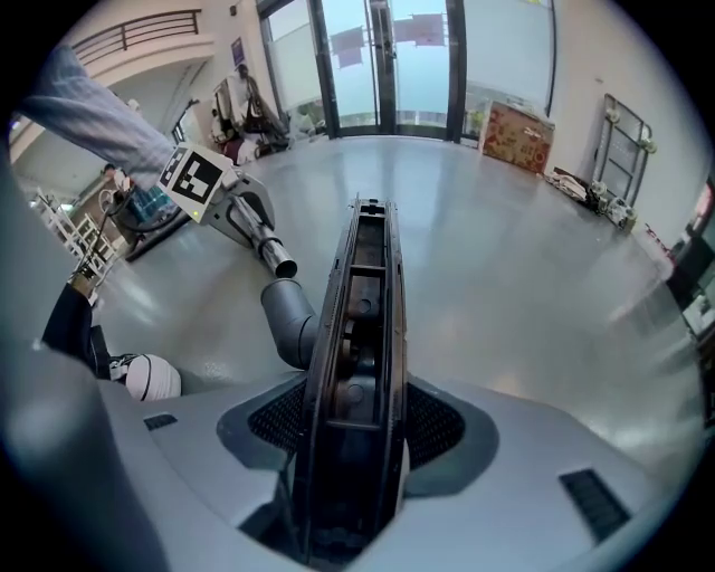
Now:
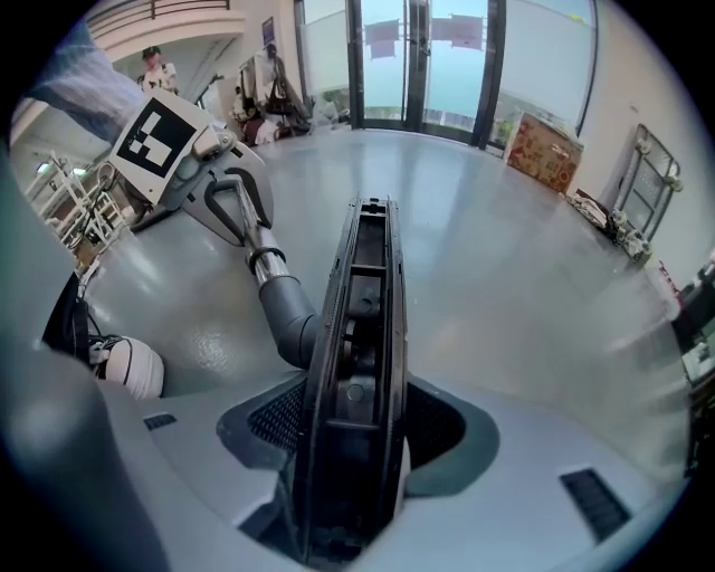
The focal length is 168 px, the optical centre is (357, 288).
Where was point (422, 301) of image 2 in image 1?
[417, 292]
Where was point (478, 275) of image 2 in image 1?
[467, 262]
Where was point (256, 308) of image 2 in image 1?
[258, 319]
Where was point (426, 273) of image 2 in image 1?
[417, 266]
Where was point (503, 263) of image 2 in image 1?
[489, 248]
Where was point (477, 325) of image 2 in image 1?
[472, 308]
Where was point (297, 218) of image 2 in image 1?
[288, 230]
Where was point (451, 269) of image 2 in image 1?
[441, 260]
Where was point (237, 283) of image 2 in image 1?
[235, 294]
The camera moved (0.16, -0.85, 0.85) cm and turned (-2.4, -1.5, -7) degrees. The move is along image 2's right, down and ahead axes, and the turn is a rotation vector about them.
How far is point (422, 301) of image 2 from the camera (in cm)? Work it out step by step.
In image 1: (417, 292)
Lens distortion: small
Without the rotation = (417, 292) rotated by (2.4, 1.5, 7) degrees = (421, 293)
Parallax in y = 293 - 301 = -8 px, too small to triangulate
Depth ≈ 18.2 cm
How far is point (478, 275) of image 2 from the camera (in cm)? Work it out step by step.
In image 1: (467, 262)
Lens distortion: too large to triangulate
Depth ≈ 20.3 cm
